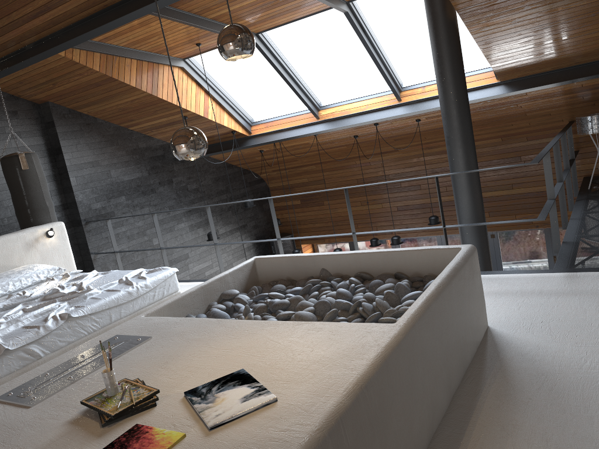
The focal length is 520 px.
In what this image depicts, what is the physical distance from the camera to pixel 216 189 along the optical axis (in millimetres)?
9799

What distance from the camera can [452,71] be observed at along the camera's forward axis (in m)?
5.05

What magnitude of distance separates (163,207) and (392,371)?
711cm

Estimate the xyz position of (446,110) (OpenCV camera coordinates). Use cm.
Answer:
(146, -113, 516)

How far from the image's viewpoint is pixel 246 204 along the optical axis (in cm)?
842

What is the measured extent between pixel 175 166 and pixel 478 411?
7.34 m

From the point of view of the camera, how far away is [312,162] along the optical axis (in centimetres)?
1006

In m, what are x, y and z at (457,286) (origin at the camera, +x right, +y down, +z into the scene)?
(0.90, 0.36, 2.95)

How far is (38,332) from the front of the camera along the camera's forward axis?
3.32 meters

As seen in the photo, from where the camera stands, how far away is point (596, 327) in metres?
3.18

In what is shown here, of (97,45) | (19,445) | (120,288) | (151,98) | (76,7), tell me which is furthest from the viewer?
(151,98)

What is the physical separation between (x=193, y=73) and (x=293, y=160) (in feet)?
9.87

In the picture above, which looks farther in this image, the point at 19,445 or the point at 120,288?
the point at 120,288

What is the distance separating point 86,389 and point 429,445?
5.17ft

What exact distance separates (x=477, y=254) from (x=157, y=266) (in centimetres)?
615

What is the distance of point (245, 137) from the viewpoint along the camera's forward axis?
8.55 metres

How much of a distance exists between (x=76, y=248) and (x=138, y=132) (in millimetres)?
2117

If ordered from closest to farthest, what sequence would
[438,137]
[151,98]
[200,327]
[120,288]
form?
[200,327], [120,288], [151,98], [438,137]

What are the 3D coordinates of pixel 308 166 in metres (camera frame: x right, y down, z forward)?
(0.18, -1.13, 10.27)

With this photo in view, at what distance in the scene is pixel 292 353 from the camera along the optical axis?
226cm

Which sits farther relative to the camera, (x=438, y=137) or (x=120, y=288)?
(x=438, y=137)

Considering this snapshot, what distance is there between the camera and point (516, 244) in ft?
30.7

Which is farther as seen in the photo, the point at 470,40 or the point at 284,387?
the point at 470,40
